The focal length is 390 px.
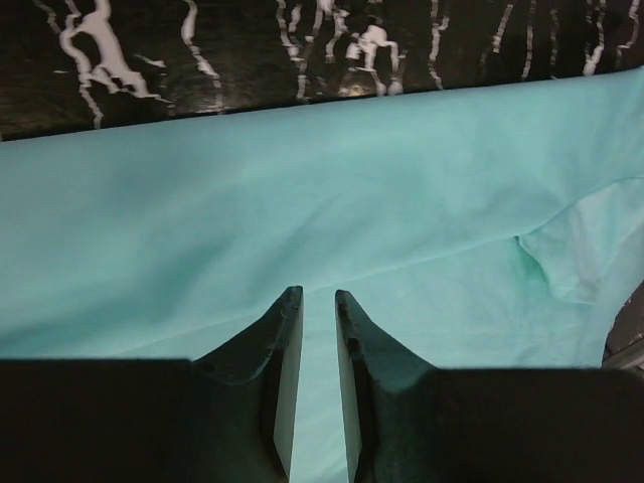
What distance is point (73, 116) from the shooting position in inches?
6.44

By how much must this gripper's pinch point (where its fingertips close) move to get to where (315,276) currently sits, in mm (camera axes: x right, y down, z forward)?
(-3, 0, 99)

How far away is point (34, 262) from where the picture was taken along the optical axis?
0.178m

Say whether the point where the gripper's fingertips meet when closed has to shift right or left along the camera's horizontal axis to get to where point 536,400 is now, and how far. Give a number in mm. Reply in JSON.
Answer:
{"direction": "right", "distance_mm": 20}

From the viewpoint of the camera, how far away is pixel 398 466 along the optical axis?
0.042 m

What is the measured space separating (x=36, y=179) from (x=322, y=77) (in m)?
0.141

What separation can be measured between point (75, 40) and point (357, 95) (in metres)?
0.132

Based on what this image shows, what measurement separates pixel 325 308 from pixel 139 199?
133mm

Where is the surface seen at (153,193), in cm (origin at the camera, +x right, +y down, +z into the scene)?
(-8.2, -2.5, 18.9)

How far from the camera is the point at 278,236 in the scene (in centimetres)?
22.7

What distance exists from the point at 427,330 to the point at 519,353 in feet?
0.483

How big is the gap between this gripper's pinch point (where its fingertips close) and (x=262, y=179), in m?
0.087

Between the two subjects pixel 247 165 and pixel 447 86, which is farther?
pixel 447 86

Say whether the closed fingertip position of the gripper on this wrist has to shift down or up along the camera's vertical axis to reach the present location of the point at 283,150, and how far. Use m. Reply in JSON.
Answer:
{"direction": "up", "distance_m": 0.070}

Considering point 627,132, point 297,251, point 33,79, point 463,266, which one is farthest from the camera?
point 627,132

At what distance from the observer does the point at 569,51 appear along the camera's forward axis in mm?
272

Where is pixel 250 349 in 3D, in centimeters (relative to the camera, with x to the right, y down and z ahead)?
(-1.6, 2.3, 8.6)

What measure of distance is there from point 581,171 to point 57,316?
38.6cm

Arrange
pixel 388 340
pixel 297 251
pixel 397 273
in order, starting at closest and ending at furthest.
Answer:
pixel 388 340 < pixel 297 251 < pixel 397 273

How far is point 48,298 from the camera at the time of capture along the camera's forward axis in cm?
18.6

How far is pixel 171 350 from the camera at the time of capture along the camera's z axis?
225 millimetres

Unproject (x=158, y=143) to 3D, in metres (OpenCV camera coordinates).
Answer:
(-0.077, -0.047, 0.181)

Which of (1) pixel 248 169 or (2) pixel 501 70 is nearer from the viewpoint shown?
(1) pixel 248 169

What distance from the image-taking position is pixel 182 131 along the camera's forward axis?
0.184 m

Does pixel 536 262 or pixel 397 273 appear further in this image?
pixel 536 262

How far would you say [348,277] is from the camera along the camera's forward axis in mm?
261

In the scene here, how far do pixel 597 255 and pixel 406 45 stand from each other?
314 millimetres
